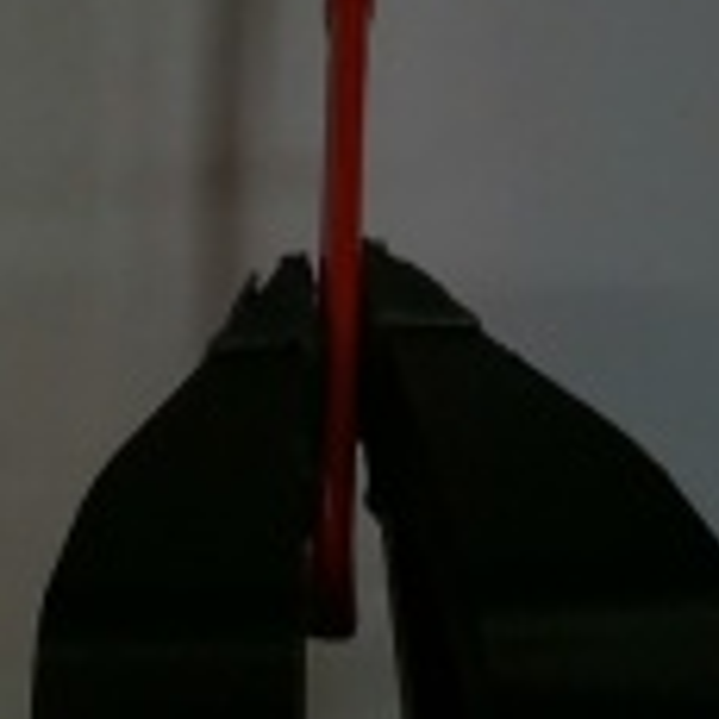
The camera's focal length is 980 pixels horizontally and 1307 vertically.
the spot at [415, 59] vs the spot at [715, 553] depth delta (millimetres): 124
the spot at [103, 259] to the spot at [472, 184] straight line (millimetres): 78
the spot at [340, 434] camera depth (millimetres): 113
